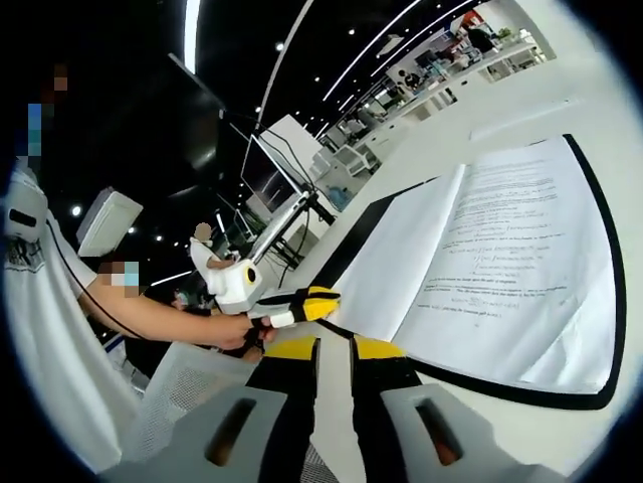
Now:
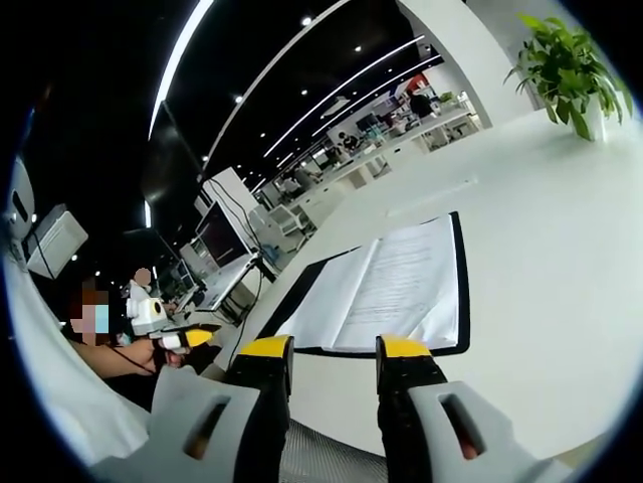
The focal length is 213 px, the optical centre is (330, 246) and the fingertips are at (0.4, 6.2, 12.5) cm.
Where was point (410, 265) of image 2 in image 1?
[527, 204]
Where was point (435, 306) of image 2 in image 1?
[585, 300]
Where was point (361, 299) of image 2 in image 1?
[446, 260]
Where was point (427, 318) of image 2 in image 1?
[572, 327]
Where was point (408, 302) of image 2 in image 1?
[534, 279]
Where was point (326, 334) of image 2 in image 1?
[382, 317]
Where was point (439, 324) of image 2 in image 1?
[591, 348]
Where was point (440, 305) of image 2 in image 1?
[593, 299]
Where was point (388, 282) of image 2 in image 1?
[493, 232]
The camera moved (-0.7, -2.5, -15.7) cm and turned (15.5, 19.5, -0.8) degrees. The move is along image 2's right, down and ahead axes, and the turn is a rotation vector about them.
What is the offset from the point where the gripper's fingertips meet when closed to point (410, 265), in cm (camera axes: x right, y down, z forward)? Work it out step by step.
Match in image 1: (527, 204)
Lens distortion: too large to triangulate
Estimated depth ≈ 35.1 cm
Right of the camera ≈ 13.9 cm
Down from the camera ≈ 3.3 cm
From the fingertips = (right, down, depth) - fingertips = (13.9, 3.3, 35.1) - (0.4, 6.2, 12.5) = (13.5, -2.9, 22.6) cm
Between the fingers? no
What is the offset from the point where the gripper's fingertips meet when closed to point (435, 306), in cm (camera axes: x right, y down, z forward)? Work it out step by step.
Match in image 1: (585, 300)
Lens distortion: too large to triangulate
Estimated depth ≈ 23.9 cm
Right of the camera ≈ 13.3 cm
Down from the camera ≈ 7.6 cm
From the fingertips = (right, down, depth) - fingertips = (13.3, 7.6, 23.9) - (0.4, 6.2, 12.5) = (12.9, 1.4, 11.4) cm
Between the fingers? no
